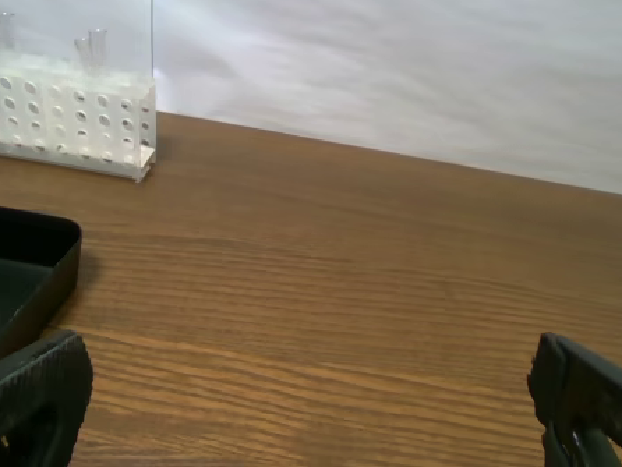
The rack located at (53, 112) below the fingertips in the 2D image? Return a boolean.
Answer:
false
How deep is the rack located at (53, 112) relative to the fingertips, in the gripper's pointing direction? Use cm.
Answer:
34.7cm
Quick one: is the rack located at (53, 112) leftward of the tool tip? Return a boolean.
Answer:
true
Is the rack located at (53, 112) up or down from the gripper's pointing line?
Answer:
down
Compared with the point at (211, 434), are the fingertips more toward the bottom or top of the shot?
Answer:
top
